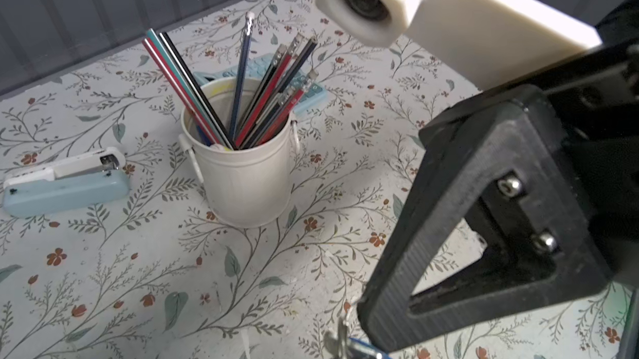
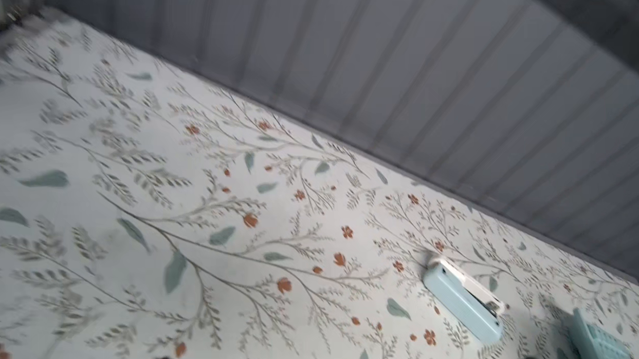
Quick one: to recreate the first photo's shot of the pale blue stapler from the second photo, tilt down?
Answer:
Yes
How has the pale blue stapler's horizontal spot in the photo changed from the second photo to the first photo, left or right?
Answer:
Left
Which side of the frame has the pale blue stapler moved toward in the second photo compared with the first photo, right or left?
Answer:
Right
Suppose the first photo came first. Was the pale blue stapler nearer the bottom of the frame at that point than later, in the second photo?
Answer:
No
